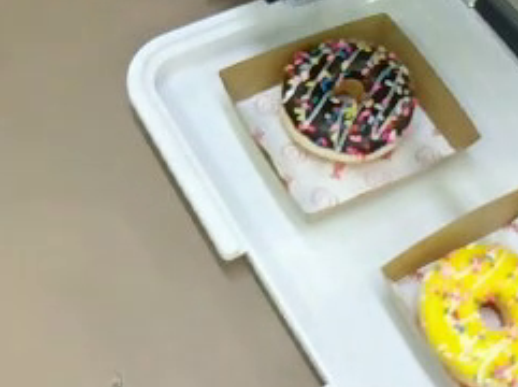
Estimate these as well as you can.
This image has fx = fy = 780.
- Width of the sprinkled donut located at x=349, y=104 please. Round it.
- 9 centimeters
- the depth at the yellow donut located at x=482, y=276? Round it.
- 47 centimeters
